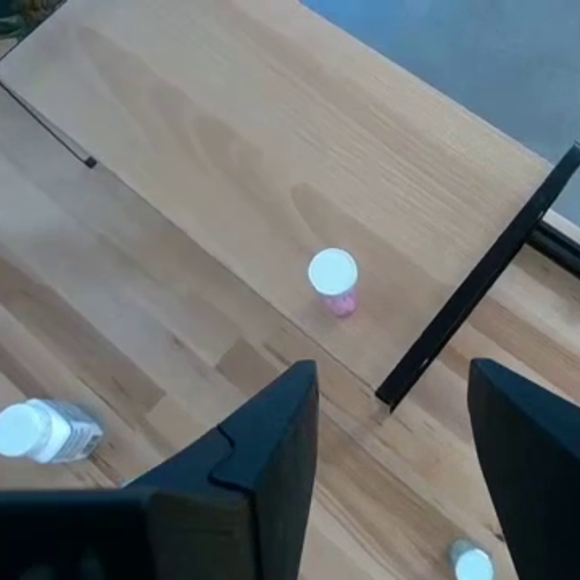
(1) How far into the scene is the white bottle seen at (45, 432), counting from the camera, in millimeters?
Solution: 402 millimeters.
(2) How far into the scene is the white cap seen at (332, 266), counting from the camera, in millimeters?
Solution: 284 millimeters.
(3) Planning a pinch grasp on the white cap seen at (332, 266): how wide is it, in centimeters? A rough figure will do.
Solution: Maybe 3 centimeters.
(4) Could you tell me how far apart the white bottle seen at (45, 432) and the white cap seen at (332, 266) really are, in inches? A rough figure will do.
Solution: Best guess: 11 inches.
